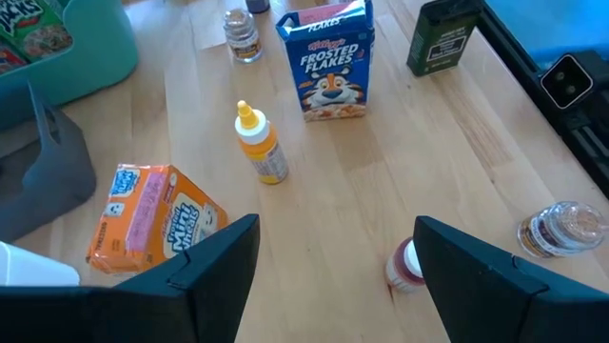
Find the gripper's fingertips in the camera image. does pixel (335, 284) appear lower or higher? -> lower
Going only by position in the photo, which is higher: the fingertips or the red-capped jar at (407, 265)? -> the fingertips
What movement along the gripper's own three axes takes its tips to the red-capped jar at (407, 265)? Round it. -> right 6 centimeters, then down 7 centimeters, then forward 8 centimeters
